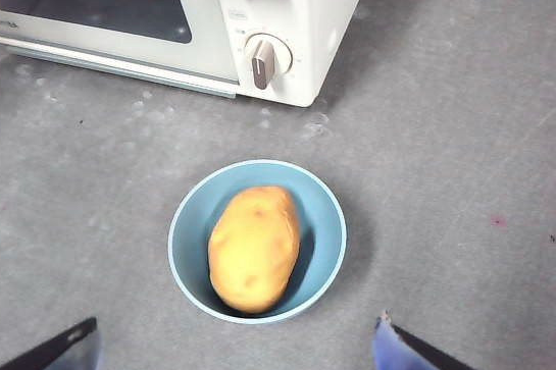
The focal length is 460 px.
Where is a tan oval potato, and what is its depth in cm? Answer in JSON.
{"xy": [253, 248], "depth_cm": 30.3}
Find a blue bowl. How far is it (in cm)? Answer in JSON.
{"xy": [323, 232], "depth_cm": 33.2}
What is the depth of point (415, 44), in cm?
42.3
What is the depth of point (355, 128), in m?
0.397
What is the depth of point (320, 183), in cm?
31.9
